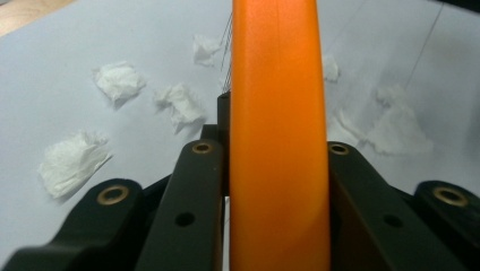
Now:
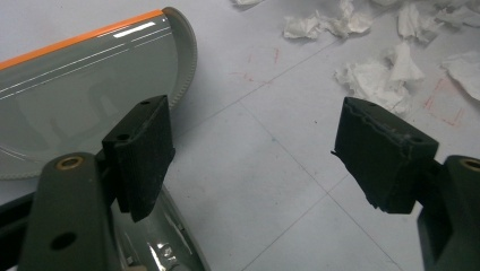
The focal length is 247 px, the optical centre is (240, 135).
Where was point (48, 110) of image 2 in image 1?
out of view
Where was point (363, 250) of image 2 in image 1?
out of view
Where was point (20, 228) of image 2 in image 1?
on the gripper
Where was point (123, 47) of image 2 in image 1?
out of view
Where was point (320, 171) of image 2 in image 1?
out of view
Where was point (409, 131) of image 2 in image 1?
on the gripper
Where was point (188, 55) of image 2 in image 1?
out of view
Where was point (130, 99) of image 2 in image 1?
out of view
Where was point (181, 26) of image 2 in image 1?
out of view
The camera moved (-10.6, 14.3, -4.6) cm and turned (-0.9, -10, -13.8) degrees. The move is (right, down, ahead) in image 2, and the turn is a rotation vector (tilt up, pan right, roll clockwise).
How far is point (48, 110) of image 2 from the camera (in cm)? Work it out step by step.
Same point in image 1: out of view, so can't triangulate
Depth: about 18.0 cm
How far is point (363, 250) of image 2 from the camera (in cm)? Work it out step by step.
Same point in image 1: out of view, so can't triangulate
Depth: about 14.0 cm
